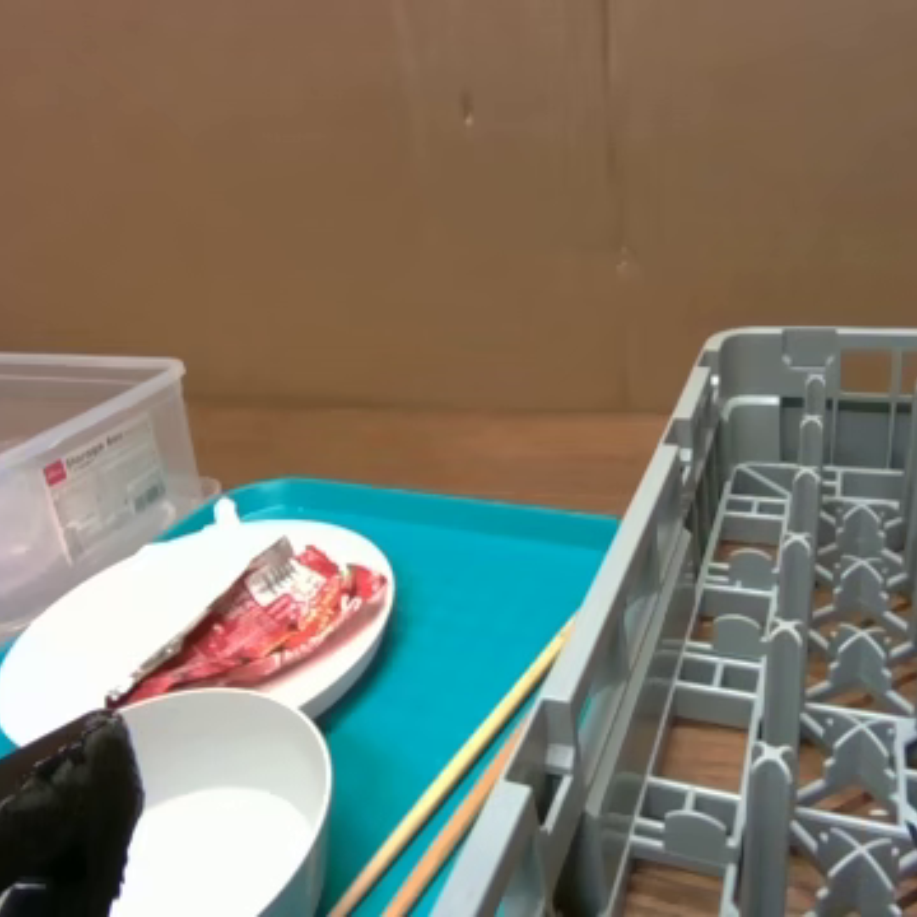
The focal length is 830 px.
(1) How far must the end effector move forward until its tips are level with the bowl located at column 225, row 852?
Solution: about 13.8 centimetres
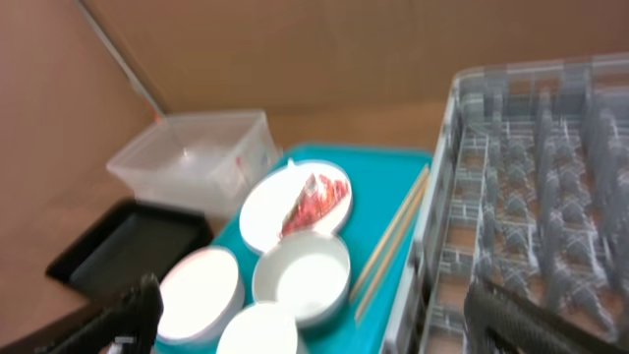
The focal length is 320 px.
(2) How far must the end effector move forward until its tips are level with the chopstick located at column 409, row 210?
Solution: about 31.1 centimetres
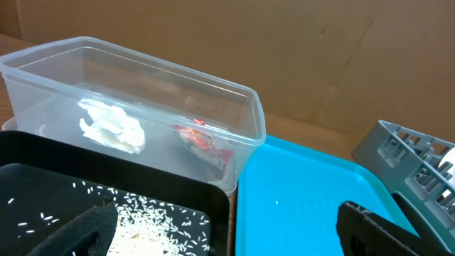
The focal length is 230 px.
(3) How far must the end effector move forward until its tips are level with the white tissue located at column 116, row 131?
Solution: about 17.4 centimetres
